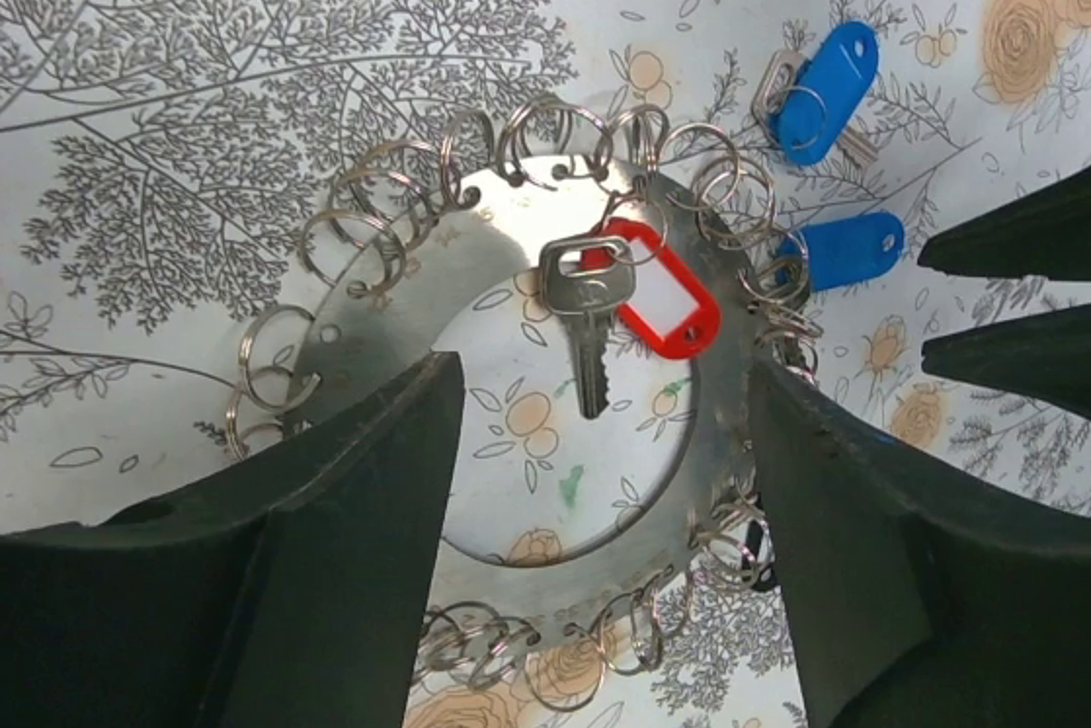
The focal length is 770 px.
With image x growing to the right, if the target is the blue-tagged key at (851,248) and the gripper is at the red-tagged key at (674,313), is the error (target x minus gripper x) negative or positive?
Answer: Positive
Is it wrong to say that the red-tagged key at (674,313) sits right of the blue-tagged key at (851,248) from the camera's point of view?
Answer: Yes
